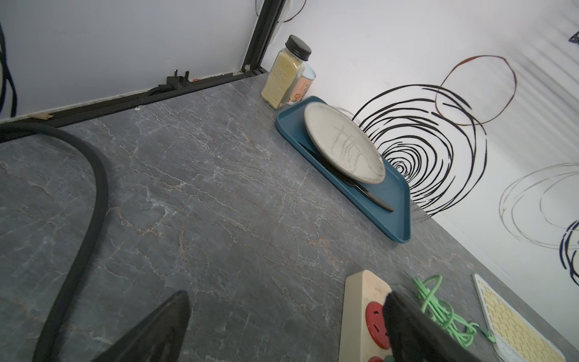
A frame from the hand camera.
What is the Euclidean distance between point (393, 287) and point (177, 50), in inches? 17.9 in
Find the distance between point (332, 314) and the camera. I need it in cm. Roughly 20.8 cm from the viewpoint.
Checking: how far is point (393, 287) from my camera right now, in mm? Close to 279 mm.
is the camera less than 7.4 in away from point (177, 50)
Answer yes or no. No
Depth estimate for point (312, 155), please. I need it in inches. The camera is 13.7 in from point (312, 155).
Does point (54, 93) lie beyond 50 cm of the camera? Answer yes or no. No
